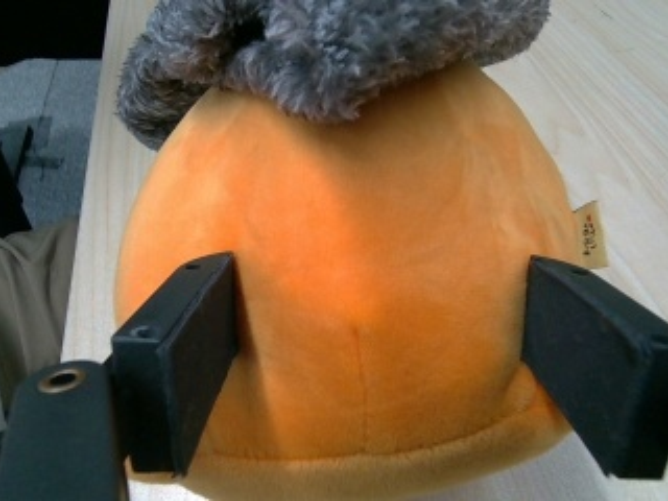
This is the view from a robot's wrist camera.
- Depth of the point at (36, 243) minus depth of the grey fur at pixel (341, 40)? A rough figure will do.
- 23 cm
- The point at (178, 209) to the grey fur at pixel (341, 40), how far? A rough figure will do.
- 5 cm
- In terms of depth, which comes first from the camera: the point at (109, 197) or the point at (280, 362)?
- The point at (280, 362)
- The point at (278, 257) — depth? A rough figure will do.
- 9 cm
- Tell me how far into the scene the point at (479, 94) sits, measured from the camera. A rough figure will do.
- 10 cm
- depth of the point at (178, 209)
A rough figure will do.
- 9 cm
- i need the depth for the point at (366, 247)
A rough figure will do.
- 9 cm
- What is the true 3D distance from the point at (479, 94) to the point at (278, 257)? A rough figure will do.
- 5 cm
